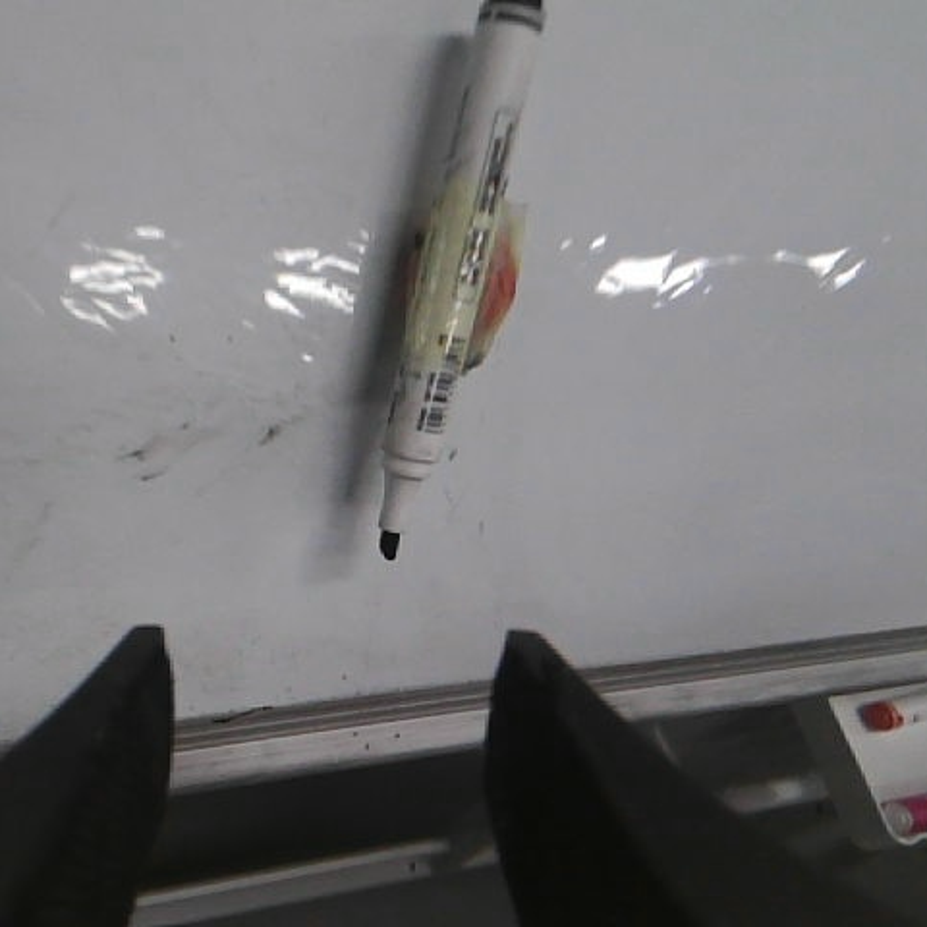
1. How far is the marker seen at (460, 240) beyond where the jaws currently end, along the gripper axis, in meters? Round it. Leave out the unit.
0.12
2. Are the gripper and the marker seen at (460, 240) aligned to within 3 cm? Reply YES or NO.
NO
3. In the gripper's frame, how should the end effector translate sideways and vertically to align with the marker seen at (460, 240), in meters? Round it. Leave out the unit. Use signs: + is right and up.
(0.03, 0.04)
